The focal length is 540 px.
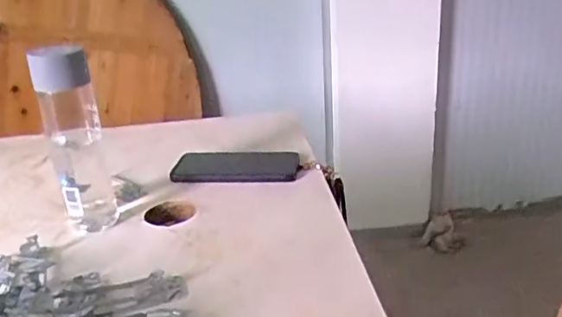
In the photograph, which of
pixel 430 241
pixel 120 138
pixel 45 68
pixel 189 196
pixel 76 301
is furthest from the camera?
pixel 430 241

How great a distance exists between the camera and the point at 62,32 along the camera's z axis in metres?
1.300

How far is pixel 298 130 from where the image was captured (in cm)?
75.9

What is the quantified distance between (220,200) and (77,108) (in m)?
0.184

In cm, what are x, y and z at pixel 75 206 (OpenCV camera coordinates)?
(-21.8, 5.1, 57.2)

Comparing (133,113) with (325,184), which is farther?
(133,113)

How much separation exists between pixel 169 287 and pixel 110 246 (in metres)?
0.104

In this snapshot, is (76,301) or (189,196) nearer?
(76,301)

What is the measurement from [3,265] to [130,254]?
12.5cm

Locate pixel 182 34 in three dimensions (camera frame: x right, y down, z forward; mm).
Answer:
(-277, -347, 1505)

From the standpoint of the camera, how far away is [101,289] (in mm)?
475

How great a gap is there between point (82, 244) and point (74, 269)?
40 mm

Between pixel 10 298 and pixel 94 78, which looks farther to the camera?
pixel 94 78

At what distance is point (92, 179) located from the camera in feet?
1.968

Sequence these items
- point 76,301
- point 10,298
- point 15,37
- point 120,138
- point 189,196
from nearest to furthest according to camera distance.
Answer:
1. point 10,298
2. point 76,301
3. point 189,196
4. point 120,138
5. point 15,37

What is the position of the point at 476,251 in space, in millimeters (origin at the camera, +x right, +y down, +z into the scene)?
(612, 290, 1680)

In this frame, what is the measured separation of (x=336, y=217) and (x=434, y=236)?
1127 mm

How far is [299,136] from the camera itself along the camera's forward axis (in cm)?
76.7

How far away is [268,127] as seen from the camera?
2.600 feet

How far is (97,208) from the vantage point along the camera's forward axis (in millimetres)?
609

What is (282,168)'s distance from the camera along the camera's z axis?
0.674 m

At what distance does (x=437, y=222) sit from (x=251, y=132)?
0.986m

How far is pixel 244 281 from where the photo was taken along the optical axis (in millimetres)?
485
